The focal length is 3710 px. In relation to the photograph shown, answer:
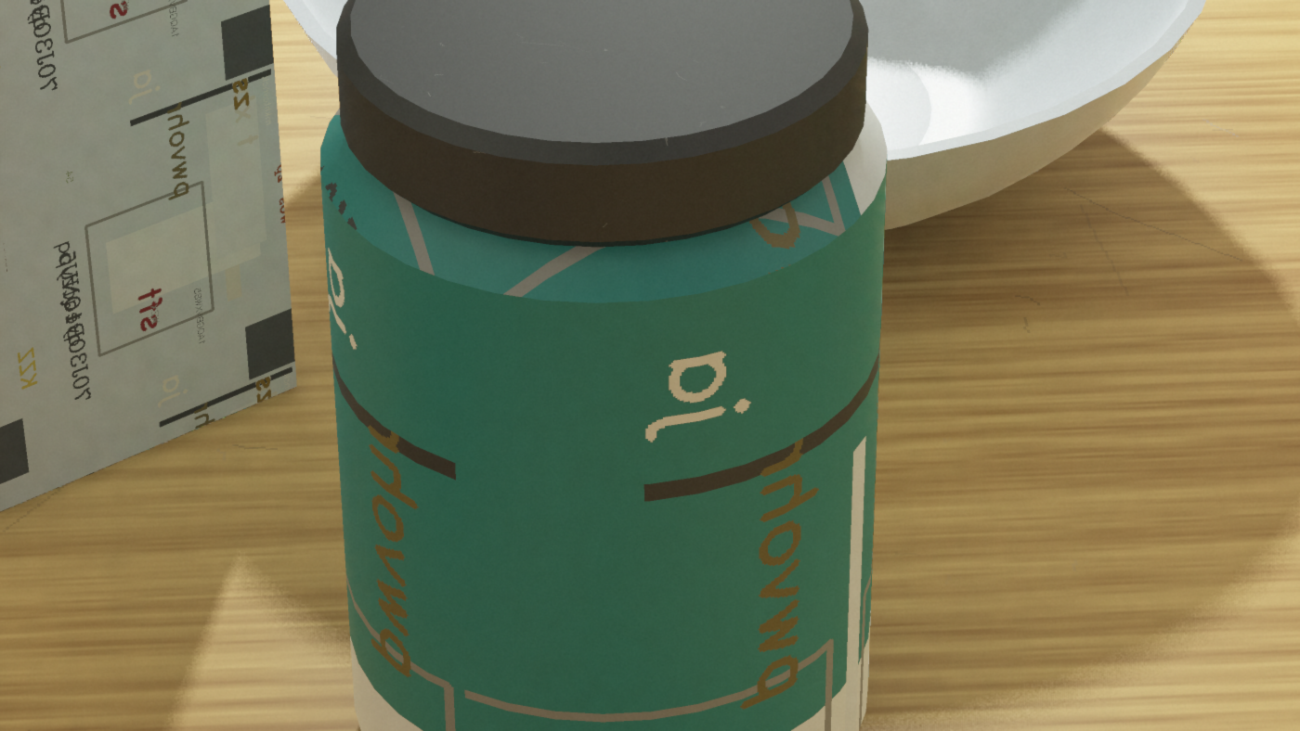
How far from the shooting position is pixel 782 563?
1.608 feet

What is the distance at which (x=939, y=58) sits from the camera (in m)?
0.694

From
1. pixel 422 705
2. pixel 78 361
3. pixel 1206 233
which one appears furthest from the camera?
pixel 1206 233

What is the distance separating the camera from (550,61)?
467 millimetres

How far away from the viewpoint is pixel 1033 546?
0.575 m

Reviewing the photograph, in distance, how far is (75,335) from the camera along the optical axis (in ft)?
1.891

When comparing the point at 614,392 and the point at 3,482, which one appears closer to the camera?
the point at 614,392

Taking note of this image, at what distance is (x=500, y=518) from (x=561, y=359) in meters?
0.027

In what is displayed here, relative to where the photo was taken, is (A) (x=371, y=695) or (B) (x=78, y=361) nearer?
(A) (x=371, y=695)

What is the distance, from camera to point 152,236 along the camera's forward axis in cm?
57.7

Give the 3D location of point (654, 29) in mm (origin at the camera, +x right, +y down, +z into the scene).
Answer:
(1, -43, 474)

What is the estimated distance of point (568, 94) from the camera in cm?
46.0

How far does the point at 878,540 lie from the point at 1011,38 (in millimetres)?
148

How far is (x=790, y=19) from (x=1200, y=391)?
161 mm

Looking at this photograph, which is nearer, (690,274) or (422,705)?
(690,274)

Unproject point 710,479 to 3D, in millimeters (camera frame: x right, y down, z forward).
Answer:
(8, 15, 476)

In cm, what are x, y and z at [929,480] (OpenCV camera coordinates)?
(4.5, 1.8, 59.0)

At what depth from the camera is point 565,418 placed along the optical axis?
46.7cm

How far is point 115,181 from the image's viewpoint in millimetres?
568

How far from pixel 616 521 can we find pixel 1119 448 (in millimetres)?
145

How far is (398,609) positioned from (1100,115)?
17.7 cm

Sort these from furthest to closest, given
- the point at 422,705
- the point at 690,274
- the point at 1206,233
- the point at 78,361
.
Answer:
1. the point at 1206,233
2. the point at 78,361
3. the point at 422,705
4. the point at 690,274

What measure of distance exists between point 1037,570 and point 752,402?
0.112 m
